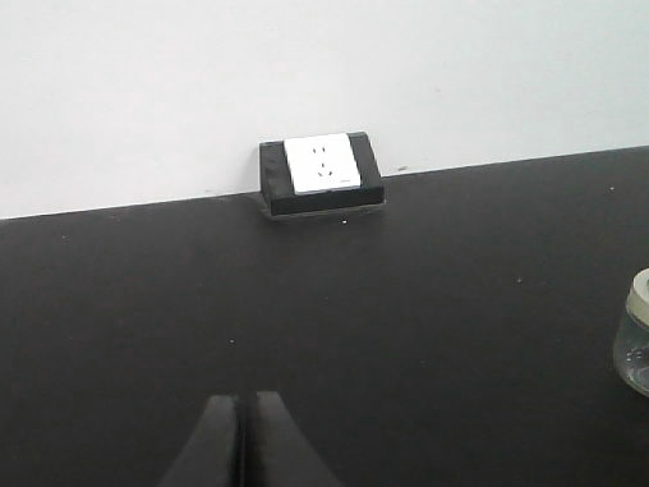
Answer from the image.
- Where's the jar at (643, 340) relative to the claw, left or right?
- Right.
- What's the camera depth reading for the jar at (643, 340)?
- About 44.7 cm.
